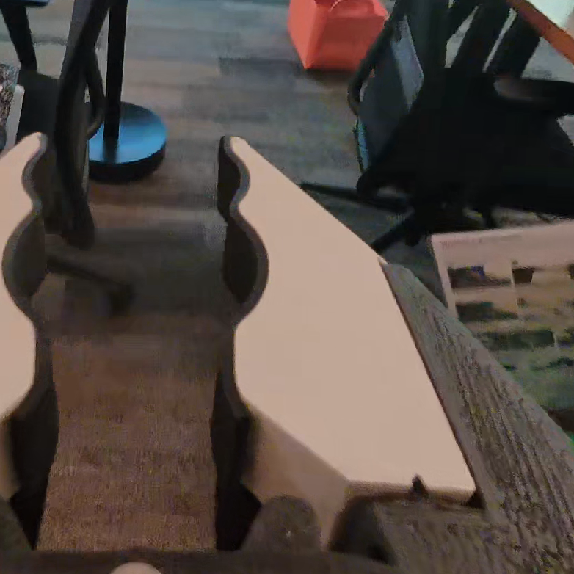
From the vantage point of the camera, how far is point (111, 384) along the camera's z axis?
1.32m

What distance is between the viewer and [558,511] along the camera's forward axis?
7.4cm

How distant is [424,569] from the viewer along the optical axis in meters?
0.07

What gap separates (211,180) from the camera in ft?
6.13

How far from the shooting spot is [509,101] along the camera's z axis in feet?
3.63

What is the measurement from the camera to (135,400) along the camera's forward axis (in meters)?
1.31

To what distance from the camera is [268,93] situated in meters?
2.31
